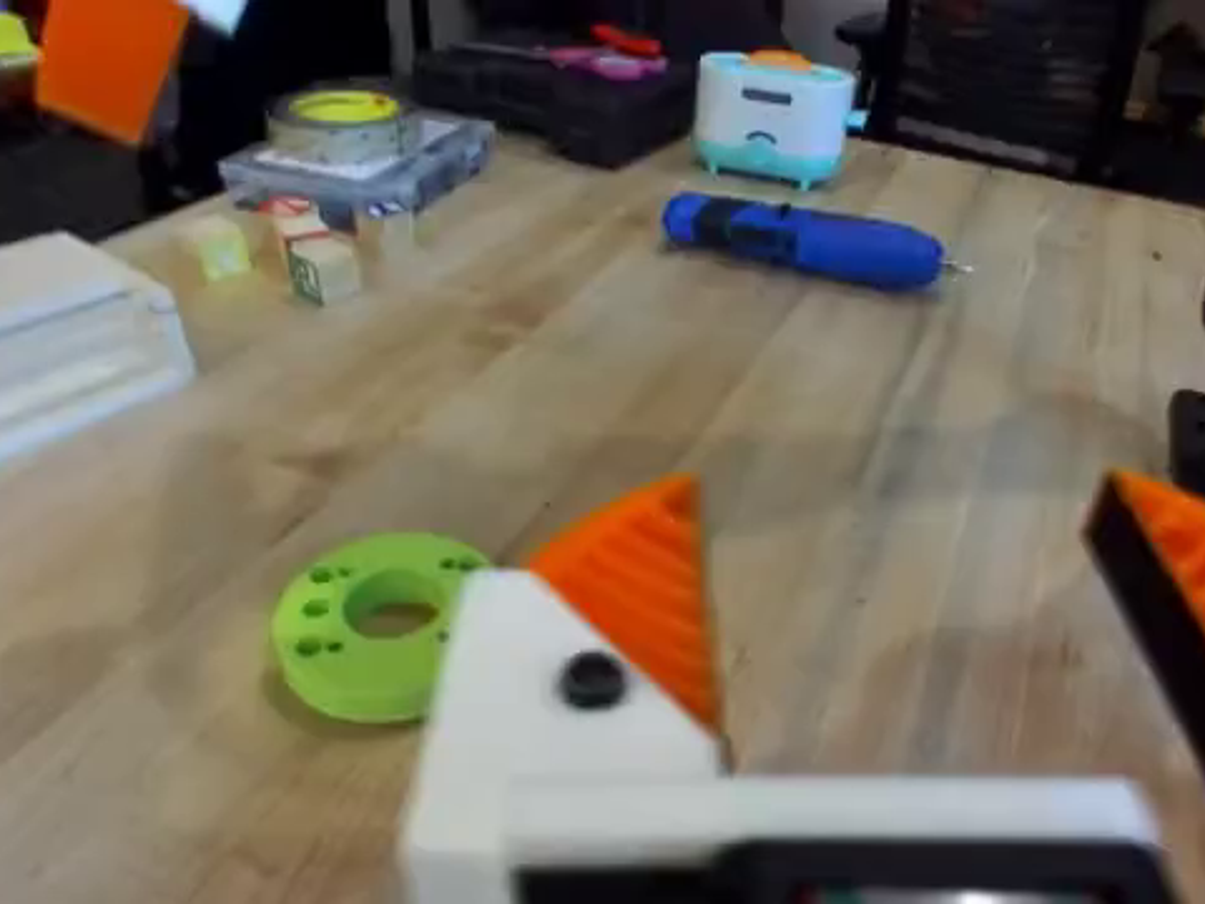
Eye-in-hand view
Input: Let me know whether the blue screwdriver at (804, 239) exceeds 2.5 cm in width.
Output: yes
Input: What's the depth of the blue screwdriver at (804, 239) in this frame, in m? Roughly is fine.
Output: 0.65 m
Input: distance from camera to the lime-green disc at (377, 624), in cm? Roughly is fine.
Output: 37 cm
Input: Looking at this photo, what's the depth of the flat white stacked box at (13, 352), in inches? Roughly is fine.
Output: 18 in
